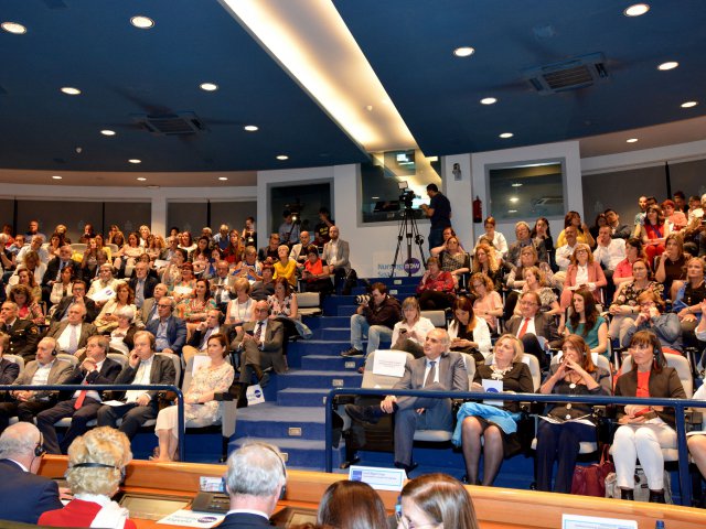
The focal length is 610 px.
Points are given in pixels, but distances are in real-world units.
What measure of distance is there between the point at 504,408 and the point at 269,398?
2950 millimetres

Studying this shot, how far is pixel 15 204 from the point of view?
13.5 m

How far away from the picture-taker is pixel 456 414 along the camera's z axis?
4203 millimetres

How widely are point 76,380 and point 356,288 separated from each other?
4.32 m

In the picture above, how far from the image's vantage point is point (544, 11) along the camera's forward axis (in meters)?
5.41

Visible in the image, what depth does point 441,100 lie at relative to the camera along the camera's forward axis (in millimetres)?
7703

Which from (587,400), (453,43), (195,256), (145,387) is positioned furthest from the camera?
(195,256)

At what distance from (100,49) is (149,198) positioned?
817 centimetres

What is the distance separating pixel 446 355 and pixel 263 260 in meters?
6.03

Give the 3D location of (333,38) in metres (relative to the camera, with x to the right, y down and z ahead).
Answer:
(-0.23, -2.65, 7.18)

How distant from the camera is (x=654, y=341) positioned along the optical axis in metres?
4.05

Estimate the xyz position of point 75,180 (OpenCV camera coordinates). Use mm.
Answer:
(-5868, -1785, 12984)

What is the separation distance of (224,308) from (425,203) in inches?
174

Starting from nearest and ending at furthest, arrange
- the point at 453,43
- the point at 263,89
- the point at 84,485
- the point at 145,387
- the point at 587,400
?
the point at 84,485 < the point at 587,400 < the point at 145,387 < the point at 453,43 < the point at 263,89

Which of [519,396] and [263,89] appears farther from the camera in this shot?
[263,89]

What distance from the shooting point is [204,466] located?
3.10 metres

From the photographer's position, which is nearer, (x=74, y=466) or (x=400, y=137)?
(x=74, y=466)

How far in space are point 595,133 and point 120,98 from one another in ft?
22.0

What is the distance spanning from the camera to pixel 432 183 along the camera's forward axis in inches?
419

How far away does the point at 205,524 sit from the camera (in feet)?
8.55

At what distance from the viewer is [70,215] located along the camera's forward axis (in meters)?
13.8

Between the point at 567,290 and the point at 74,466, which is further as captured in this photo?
the point at 567,290

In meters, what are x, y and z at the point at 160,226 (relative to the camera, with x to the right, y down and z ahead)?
(-4.33, -0.86, 13.80)
